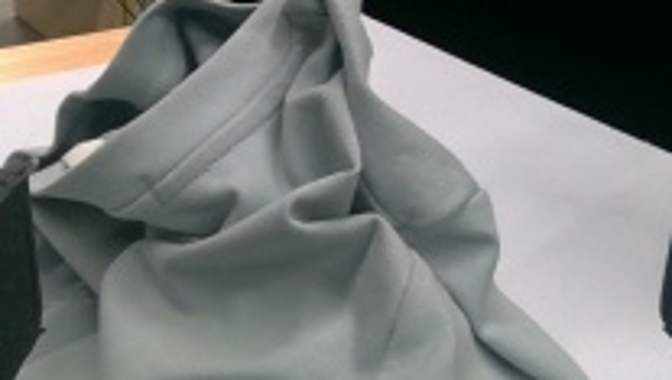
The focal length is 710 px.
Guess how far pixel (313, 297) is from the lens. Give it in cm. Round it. ~19 cm
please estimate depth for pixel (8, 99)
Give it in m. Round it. ~0.41 m
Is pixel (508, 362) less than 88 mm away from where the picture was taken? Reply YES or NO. NO
